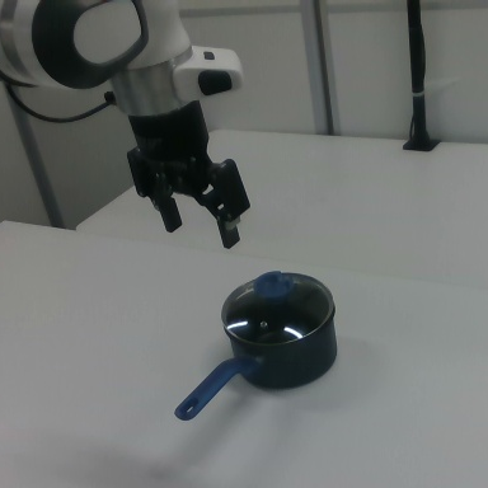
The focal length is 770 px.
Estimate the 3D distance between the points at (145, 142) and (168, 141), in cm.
2.6
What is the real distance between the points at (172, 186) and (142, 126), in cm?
9.2
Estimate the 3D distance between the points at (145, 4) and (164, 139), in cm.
13.3
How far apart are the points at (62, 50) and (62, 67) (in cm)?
1.6
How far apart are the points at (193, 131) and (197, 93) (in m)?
0.04
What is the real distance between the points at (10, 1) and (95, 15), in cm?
7.3
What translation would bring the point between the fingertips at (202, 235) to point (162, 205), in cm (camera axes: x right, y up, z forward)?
-4.7, 3.5, -0.1
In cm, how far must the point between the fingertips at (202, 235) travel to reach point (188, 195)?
6.4
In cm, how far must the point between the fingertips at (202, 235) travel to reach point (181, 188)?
7.0
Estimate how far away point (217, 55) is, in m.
0.78
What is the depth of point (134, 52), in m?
0.70
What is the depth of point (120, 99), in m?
0.77
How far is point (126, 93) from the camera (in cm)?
75.3
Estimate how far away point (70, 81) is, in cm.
66.5
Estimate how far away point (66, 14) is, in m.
0.63
